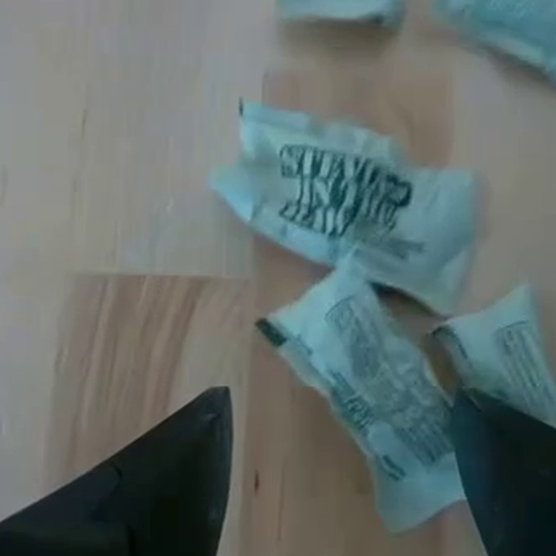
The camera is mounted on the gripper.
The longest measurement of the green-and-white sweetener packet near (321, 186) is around 5.4 centimeters.
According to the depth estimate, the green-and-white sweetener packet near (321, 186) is 11.6 centimeters from the camera.
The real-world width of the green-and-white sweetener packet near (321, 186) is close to 3.0 centimeters.
